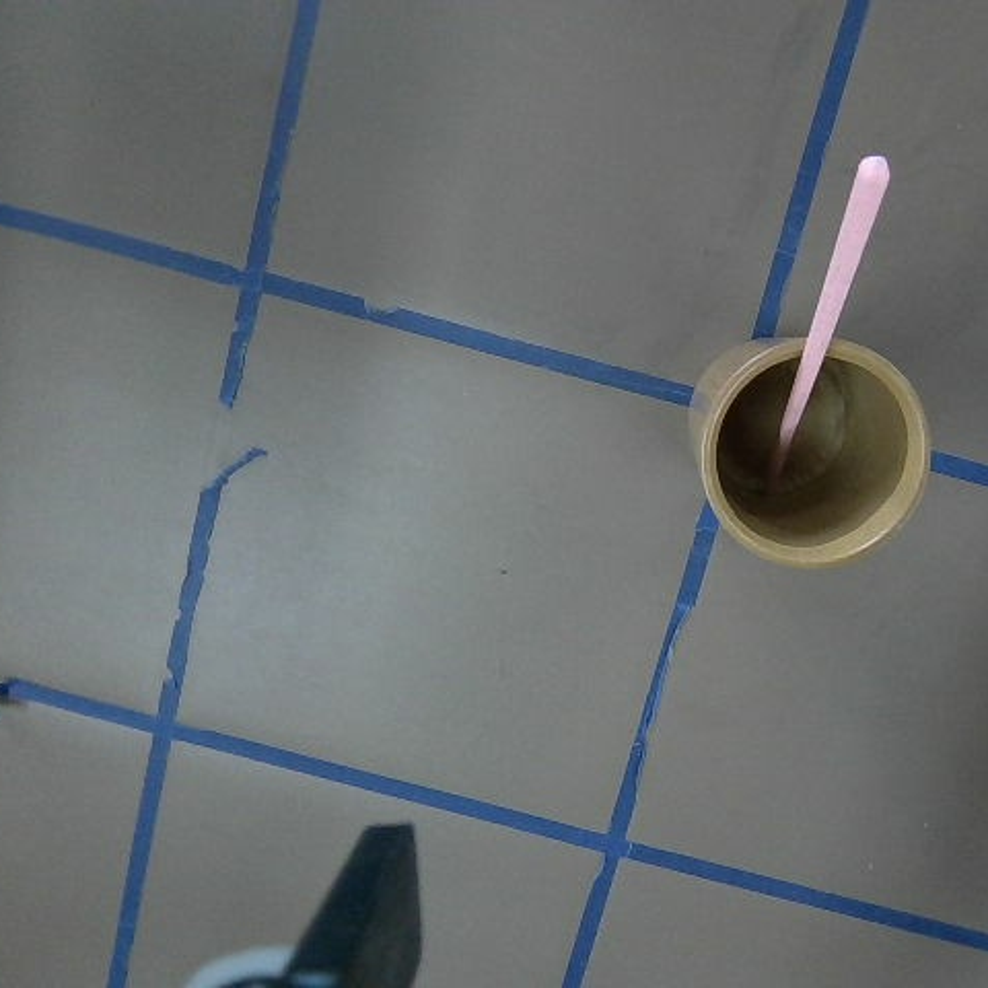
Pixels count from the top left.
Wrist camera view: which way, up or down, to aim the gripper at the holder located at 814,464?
Should be up.

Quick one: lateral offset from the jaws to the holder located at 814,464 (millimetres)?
73 mm right, more or less.

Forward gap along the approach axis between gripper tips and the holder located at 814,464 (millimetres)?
297 mm ahead.

